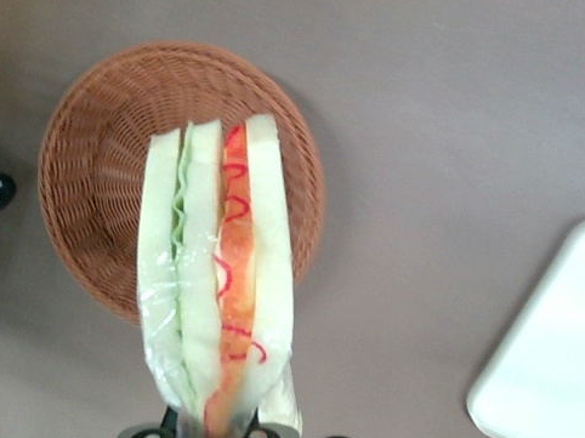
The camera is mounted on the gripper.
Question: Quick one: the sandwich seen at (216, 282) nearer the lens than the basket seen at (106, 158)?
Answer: Yes.

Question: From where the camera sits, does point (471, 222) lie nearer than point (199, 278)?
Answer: No.

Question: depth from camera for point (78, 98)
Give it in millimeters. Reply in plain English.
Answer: Point (78, 98) is at a depth of 443mm.

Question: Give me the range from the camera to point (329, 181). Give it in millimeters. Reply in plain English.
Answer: In camera coordinates, point (329, 181) has a depth of 488mm.

